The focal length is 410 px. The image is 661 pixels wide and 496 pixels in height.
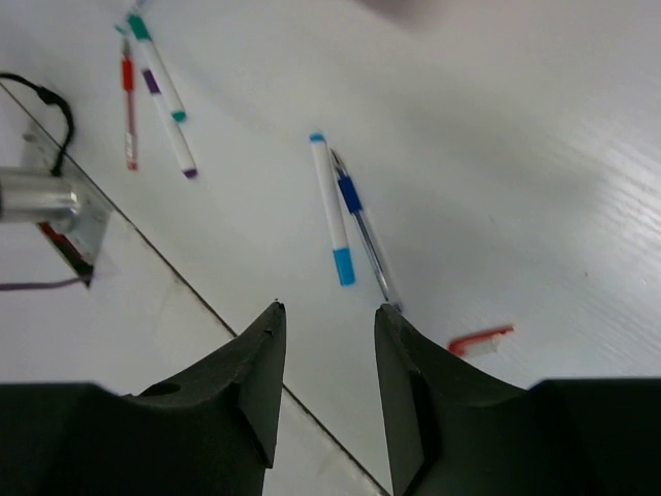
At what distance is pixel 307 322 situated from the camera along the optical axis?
35.8 centimetres

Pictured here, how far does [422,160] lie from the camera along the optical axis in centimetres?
28.8

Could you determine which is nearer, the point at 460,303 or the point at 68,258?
the point at 460,303

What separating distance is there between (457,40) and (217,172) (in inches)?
9.35

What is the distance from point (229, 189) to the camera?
38.2 cm

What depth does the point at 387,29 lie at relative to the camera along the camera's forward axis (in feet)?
0.943

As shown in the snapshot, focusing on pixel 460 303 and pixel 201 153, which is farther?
pixel 201 153

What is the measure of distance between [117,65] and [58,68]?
0.396 feet

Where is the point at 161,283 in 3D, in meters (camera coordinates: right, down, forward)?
(-0.195, 0.034, 0.446)

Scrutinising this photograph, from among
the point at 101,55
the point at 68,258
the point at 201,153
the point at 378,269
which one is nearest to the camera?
the point at 378,269

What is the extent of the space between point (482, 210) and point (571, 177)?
0.055 metres

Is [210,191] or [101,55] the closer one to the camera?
[210,191]

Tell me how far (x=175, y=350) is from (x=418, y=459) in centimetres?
42.7

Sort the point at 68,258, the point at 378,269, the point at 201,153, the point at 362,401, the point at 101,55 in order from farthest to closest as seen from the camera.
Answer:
1. the point at 68,258
2. the point at 101,55
3. the point at 201,153
4. the point at 362,401
5. the point at 378,269

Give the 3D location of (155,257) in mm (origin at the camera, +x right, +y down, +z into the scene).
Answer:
(-202, 5, 447)

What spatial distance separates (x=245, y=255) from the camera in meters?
0.383

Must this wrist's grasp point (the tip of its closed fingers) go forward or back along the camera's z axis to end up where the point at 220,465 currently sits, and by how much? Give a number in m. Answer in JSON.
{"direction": "back", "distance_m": 0.087}

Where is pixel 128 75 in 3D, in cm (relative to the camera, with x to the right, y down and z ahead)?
(-22.3, -18.8, 42.8)

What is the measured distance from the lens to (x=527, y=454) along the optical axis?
0.137ft

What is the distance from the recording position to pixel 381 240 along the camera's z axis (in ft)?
1.024

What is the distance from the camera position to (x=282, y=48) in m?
0.333

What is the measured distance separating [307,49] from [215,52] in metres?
0.102

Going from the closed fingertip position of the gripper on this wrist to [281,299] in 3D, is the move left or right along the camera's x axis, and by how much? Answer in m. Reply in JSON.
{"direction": "left", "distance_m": 0.048}

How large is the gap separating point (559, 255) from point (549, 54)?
0.400 ft

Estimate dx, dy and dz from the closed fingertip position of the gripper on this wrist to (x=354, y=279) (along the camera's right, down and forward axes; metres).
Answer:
(0.016, 0.000, 0.178)

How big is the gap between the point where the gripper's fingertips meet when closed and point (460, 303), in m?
0.166

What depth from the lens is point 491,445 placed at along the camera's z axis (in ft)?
0.165
